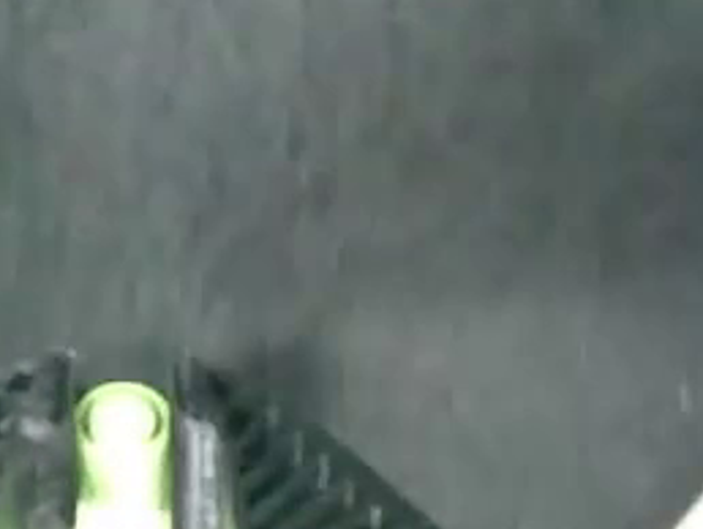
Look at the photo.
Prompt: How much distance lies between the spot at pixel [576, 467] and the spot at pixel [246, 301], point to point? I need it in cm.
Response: 4.6 centimeters.

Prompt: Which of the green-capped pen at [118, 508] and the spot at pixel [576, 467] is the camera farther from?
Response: The spot at pixel [576, 467].

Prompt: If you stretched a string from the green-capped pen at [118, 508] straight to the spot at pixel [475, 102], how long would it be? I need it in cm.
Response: 5.5 centimeters.

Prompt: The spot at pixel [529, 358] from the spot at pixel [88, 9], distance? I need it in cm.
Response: 6.4 centimeters.

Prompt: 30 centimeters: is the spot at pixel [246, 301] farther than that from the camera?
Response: No.

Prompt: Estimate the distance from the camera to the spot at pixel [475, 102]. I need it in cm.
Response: 12.6 centimeters.

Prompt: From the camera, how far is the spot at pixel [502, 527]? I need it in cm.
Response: 16.1 centimeters.

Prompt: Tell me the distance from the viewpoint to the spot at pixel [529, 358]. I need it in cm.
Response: 14.5 centimeters.

